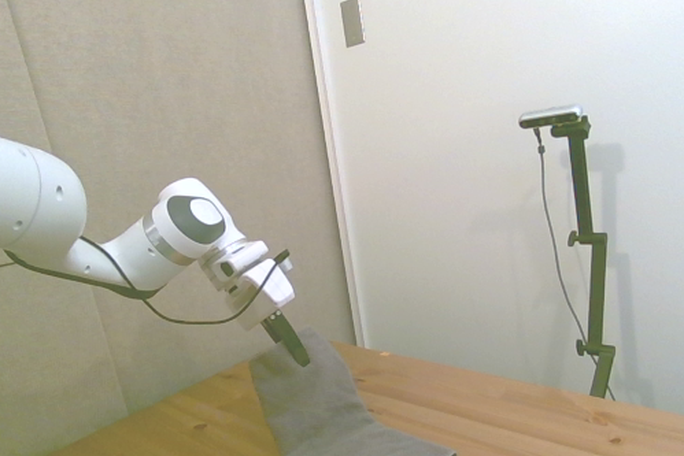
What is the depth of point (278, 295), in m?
0.802
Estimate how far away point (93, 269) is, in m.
0.715
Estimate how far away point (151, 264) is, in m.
0.769
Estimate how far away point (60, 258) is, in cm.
62.6
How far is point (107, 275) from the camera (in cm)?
74.3
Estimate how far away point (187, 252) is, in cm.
77.0
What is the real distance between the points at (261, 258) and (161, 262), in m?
0.143
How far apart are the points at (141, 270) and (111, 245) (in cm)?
5.7
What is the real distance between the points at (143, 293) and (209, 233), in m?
0.138
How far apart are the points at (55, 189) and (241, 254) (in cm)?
29.3
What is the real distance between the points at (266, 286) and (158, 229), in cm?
16.8
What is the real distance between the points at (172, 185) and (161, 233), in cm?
12.0
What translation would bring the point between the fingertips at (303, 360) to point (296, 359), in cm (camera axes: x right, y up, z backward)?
-0.9, 0.4, 1.2
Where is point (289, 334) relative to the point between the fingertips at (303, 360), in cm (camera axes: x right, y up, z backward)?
-2.0, 4.5, 1.6
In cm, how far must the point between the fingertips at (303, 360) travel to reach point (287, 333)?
5.6
